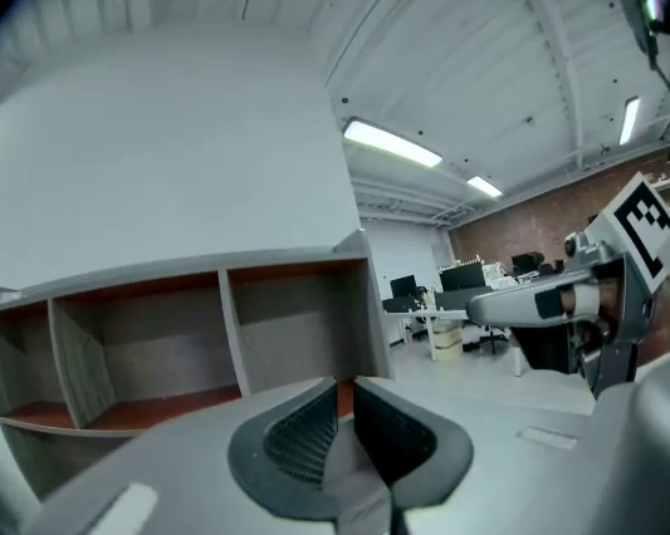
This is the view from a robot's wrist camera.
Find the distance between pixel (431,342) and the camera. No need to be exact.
244 centimetres.

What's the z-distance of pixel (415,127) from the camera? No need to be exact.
181 centimetres.

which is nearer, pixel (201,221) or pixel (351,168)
Pixel (201,221).

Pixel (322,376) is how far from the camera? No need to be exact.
38 centimetres.

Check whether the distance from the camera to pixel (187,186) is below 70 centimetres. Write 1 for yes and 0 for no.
1

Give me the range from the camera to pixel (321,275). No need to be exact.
44 centimetres.

